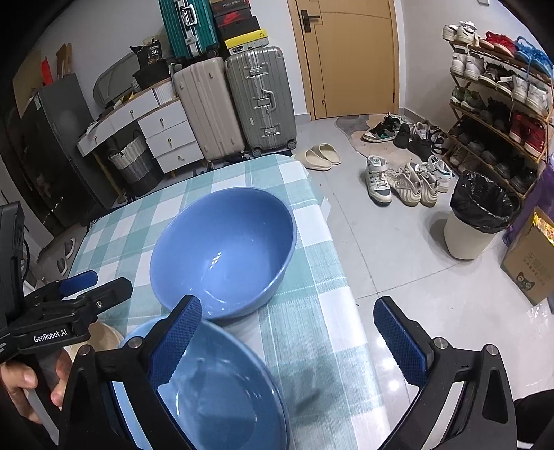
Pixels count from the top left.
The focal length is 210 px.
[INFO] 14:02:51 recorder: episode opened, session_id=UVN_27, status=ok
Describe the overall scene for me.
It's an indoor room seen from above a table with a checked cloth, with blue bowls on it and black gripper parts in the foreground. Suitcases and a white drawer unit stand along the back near a wooden door. On the right there are shoes on the floor and on a rack, plus a bin and a box.
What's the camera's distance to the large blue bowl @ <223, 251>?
28.1 cm
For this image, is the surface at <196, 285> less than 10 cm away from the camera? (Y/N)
N
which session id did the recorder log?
UVN_27
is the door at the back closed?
Yes, it looks closed.
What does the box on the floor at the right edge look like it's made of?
It looks like brown cardboard.
